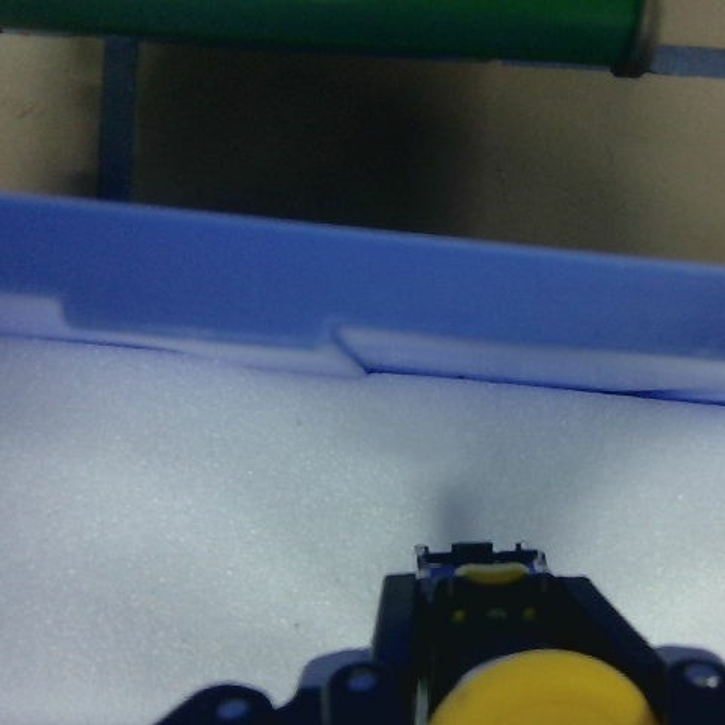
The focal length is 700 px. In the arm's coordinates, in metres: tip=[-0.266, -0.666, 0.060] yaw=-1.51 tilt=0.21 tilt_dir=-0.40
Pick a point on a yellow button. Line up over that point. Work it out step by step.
Yellow button: pixel (541, 686)
Where the gripper would land: (470, 581)
Error right in the picture ≈ 0.000 m
Error up in the picture ≈ 0.003 m
Picture right, in the arm's axes = (cos(yaw), sin(yaw)) = (cos(-1.51), sin(-1.51)) = (0.061, -0.998)
Picture up, in the arm's axes = (-sin(yaw), cos(yaw)) = (0.998, 0.061)
Move = error right * picture right + error up * picture up = 0.000 * (0.061, -0.998) + 0.003 * (0.998, 0.061) = (0.003, 0.000) m
New position = tip + move = (-0.266, -0.666) + (0.003, 0.000) = (-0.263, -0.666) m
Length of the move = sqrt(0.003^2 + 0.000^2) = 0.003 m
Lined up already (within 0.02 m)? 0.003 < 0.02, so yes
